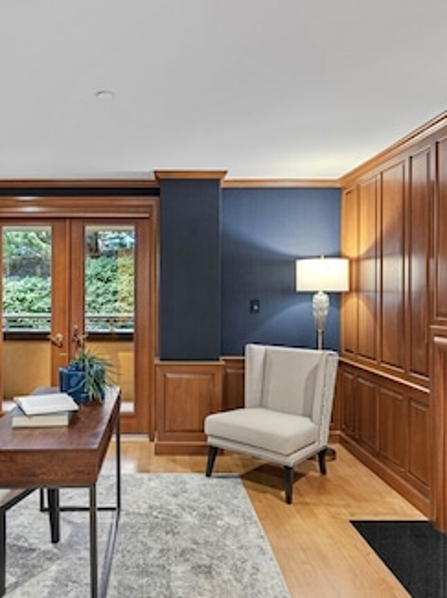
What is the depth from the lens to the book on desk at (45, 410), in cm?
238.3
